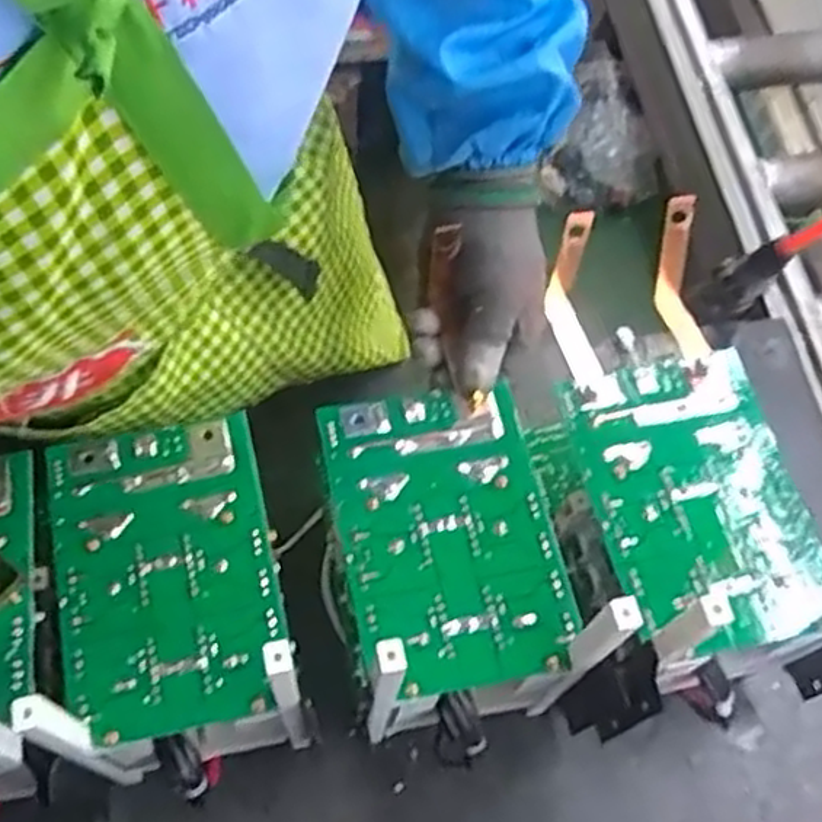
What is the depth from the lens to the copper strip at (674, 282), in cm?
54.8
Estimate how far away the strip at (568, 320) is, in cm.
53.1
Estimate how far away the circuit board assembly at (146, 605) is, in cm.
48.9
